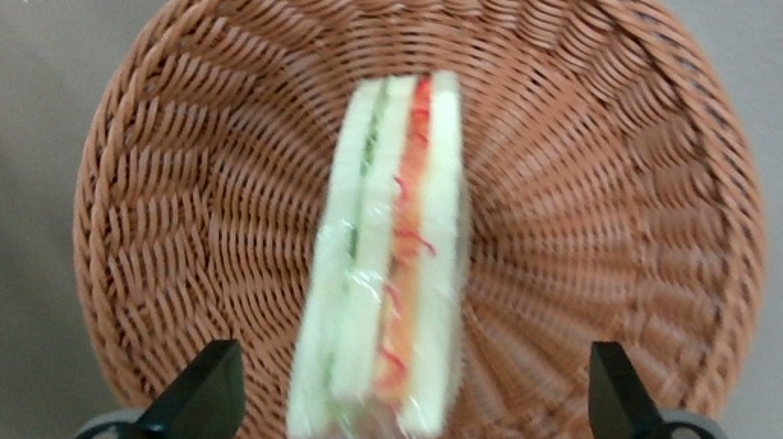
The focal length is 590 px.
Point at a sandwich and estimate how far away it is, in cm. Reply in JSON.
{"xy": [388, 268], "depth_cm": 20.4}
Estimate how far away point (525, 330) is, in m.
0.292
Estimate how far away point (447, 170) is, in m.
0.227
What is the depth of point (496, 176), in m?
0.282
